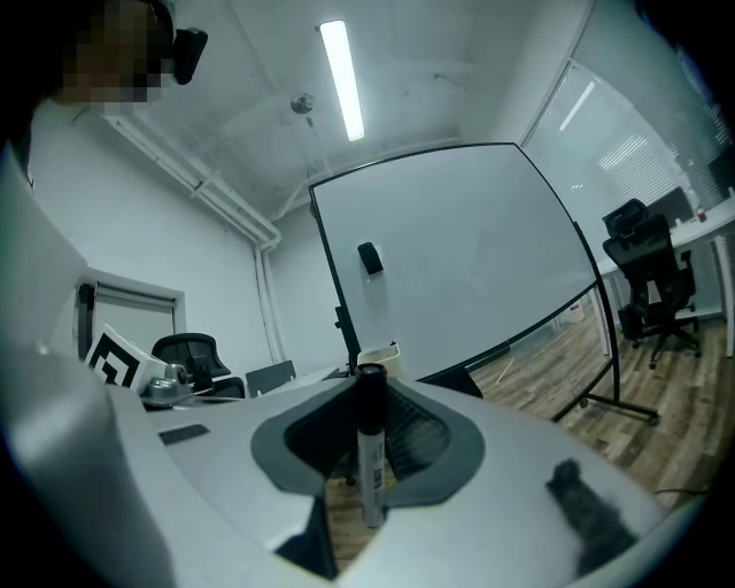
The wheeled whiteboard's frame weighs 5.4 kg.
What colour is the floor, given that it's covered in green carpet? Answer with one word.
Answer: Brown
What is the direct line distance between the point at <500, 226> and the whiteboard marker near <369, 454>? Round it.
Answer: It comes to 80 centimeters.
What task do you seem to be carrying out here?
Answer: I seem to be handling a marker, perhaps to pick it up or put it away.
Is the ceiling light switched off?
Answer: No, it's on.
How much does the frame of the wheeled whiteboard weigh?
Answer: 5.4 kg
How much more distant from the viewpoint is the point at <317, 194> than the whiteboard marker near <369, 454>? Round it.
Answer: That's about 59 centimeters.
